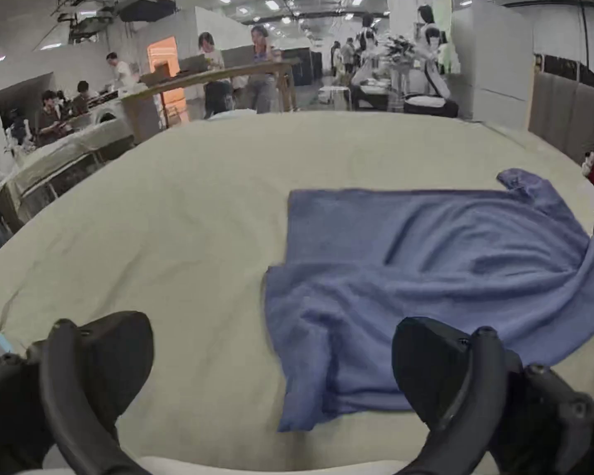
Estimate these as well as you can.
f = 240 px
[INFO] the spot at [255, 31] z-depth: 1.77 m
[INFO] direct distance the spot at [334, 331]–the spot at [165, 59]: 8.29 m
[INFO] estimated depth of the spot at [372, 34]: 2.42 m
